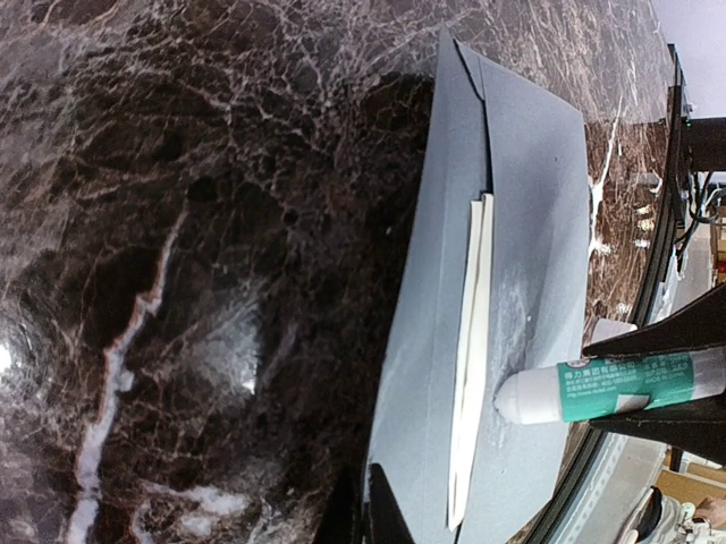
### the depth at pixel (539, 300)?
Pixel (539, 300) sits about 144 millimeters away.

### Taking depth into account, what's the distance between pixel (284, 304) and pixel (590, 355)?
approx 111 millimeters

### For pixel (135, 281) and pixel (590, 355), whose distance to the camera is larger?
That would be pixel (590, 355).

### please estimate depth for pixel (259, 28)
I'd estimate 76 millimeters.

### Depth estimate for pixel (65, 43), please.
It's roughly 53 millimeters from the lens.

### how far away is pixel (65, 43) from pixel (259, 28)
~44 millimeters

